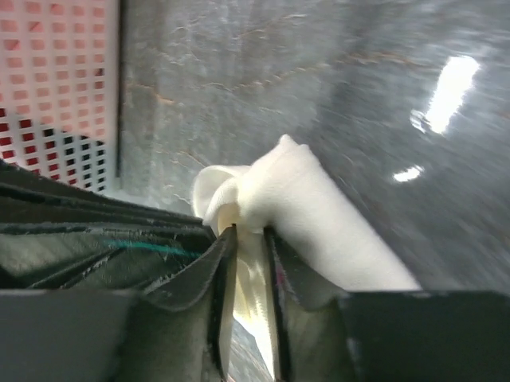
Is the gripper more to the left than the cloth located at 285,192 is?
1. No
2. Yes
2
